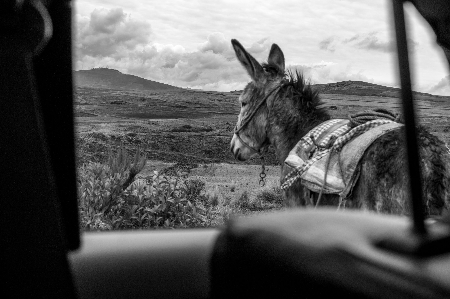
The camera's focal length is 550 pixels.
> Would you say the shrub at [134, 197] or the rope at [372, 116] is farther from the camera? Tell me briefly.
My answer is the shrub.
